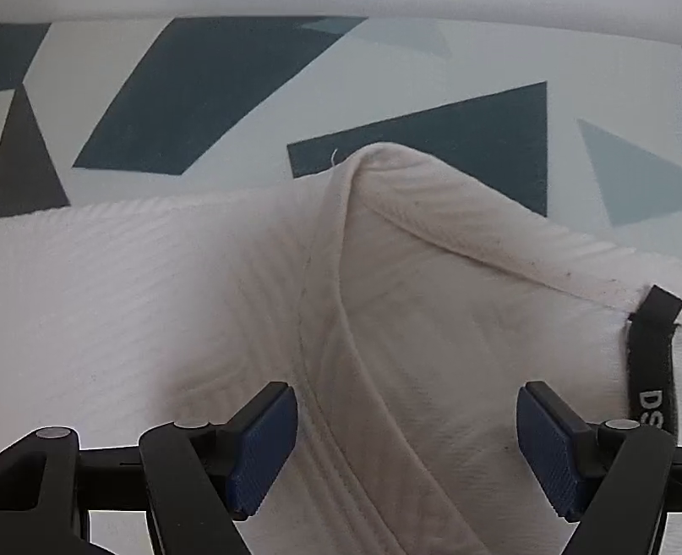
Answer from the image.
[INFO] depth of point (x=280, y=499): 0.17 m
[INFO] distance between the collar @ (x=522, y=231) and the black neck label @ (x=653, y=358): 0.06 m
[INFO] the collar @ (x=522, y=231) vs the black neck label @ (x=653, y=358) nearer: the black neck label
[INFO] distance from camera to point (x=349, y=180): 0.21 m
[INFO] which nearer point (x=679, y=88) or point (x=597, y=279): point (x=597, y=279)
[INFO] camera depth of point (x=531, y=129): 0.24 m
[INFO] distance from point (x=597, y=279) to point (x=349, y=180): 0.09 m
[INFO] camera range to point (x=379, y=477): 0.17 m
